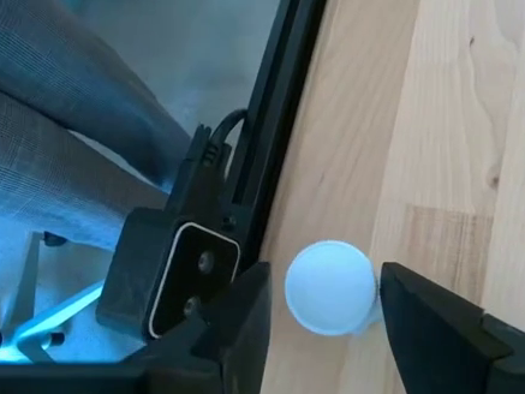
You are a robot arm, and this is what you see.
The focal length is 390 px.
how far away is the green bottle from the camera in this shot
Tell me briefly.

Roughly 10.5 cm.

Could you tell me the width of the green bottle? Tell me briefly.

About 2.5 cm across.

